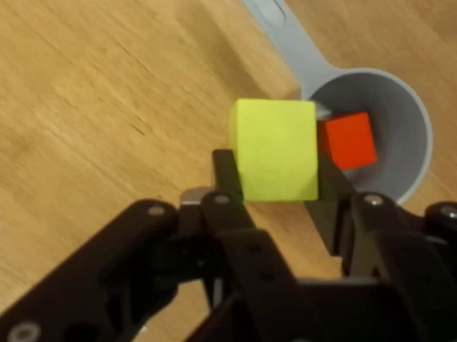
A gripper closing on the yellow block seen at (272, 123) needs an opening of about 28mm.
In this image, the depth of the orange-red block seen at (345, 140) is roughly 270mm.
